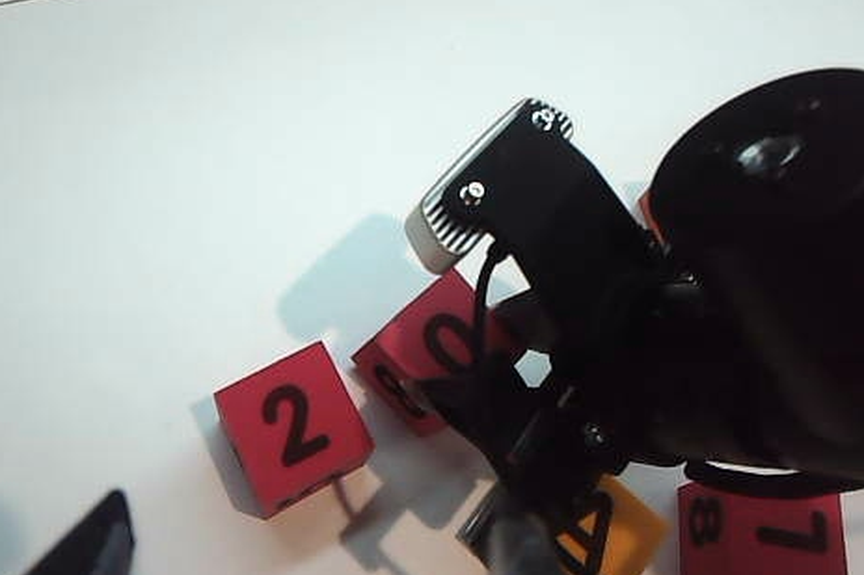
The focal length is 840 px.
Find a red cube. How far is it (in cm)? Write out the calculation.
Position in the image: (291, 421)
Edges: (262, 370), (322, 486)
Size in the image = sqrt((322 - 262)^2 + (486 - 370)^2) = 131 px
True size ≈ 5.3 cm
Depth = focal length * true size / size in the image = 840 * 5.3 / 131 = 34.0 cm
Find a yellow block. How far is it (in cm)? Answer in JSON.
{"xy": [622, 533], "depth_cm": 34.5}
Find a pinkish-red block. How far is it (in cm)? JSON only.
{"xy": [423, 343], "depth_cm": 36.7}
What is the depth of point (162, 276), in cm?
42.1
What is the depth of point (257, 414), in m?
0.347
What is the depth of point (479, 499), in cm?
39.3
